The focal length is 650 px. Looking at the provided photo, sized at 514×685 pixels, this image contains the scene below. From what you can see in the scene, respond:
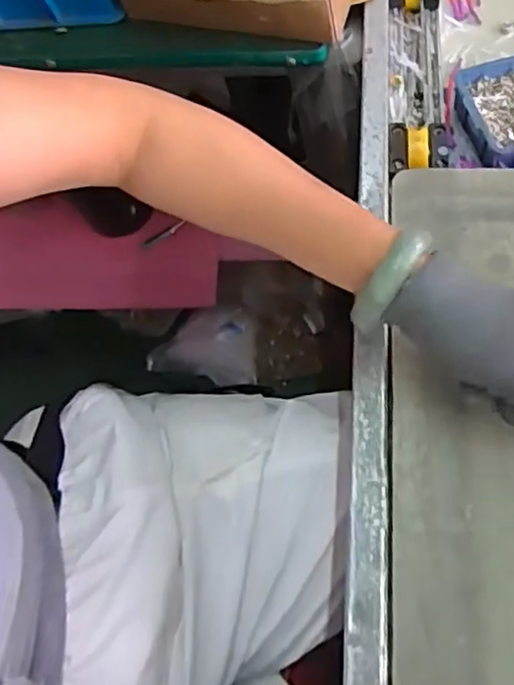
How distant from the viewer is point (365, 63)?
523 mm

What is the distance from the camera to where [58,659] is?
0.42 m

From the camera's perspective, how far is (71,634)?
428 millimetres

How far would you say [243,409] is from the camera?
56.9 cm

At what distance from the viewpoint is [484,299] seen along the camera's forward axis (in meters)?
0.35

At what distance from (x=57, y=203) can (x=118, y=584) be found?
0.67 m

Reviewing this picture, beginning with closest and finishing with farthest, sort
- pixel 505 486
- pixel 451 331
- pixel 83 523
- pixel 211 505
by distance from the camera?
pixel 451 331
pixel 505 486
pixel 83 523
pixel 211 505

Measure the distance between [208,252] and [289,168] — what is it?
1.837ft

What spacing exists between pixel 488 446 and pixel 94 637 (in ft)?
0.81

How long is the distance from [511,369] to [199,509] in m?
0.26

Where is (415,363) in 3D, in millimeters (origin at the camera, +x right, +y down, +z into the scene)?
(106, 11, 436)

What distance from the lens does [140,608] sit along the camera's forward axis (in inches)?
17.37

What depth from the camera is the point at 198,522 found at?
1.698 feet

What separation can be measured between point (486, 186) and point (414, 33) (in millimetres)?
221

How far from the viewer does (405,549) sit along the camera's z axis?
0.41 metres

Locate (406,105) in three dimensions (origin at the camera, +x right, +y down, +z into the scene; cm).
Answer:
(13.6, -21.5, 55.2)

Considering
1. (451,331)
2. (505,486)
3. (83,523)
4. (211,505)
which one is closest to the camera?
(451,331)

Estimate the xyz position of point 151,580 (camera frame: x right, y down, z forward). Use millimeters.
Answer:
(-58, 133, 451)

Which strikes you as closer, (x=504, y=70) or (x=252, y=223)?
(x=252, y=223)

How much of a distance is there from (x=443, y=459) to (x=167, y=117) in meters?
0.27

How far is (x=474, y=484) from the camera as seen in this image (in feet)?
1.35

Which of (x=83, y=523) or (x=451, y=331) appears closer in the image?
(x=451, y=331)

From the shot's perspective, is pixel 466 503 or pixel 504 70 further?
pixel 504 70
